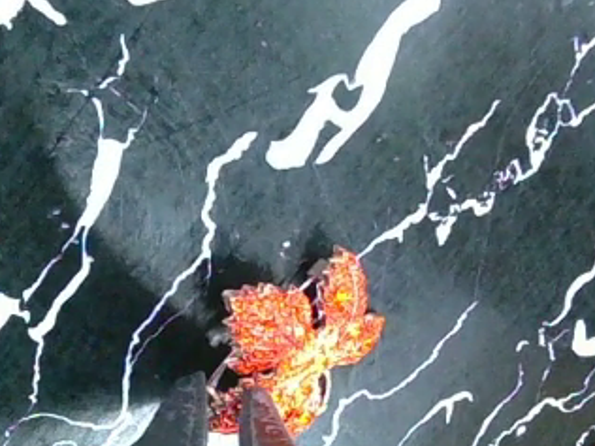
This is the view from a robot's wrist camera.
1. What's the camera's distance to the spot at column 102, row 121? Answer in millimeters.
Approximately 131 millimeters
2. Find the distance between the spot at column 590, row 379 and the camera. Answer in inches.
Approximately 8.4 inches
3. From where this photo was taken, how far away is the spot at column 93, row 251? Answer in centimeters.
Approximately 13.5 centimeters
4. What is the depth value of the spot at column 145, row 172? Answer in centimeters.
Approximately 13.7 centimeters
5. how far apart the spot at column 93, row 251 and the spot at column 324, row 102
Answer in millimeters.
Approximately 55 millimeters
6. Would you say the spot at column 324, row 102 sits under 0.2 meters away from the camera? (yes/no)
Yes
